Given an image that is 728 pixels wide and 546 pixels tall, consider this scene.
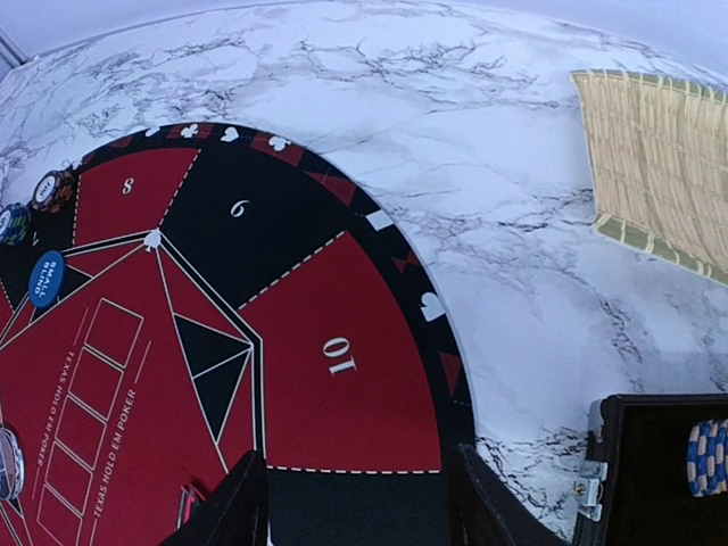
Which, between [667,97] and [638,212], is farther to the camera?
[667,97]

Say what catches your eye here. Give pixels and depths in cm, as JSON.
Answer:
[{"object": "case", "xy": [648, 479], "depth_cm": 12.2}]

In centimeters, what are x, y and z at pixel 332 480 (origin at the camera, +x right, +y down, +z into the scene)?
(-1.1, 10.4, 17.6)

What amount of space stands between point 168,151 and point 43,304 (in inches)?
6.24

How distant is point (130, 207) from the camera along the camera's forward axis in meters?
0.261

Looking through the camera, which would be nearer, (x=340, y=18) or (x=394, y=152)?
(x=394, y=152)

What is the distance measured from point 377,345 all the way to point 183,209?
160mm

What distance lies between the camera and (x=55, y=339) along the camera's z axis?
0.231 meters

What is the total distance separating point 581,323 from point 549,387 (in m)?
0.039

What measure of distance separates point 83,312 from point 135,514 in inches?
5.67

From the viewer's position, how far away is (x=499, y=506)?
0.064 meters

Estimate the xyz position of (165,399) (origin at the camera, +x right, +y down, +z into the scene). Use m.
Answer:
(-0.110, 0.075, 0.203)

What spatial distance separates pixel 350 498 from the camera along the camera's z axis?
17.1 cm

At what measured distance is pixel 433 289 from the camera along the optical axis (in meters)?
0.204

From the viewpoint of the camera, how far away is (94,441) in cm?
19.9

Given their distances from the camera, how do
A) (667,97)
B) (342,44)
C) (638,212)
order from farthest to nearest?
1. (342,44)
2. (667,97)
3. (638,212)

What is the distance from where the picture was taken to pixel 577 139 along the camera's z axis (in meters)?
0.226

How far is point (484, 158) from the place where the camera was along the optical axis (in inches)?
9.08
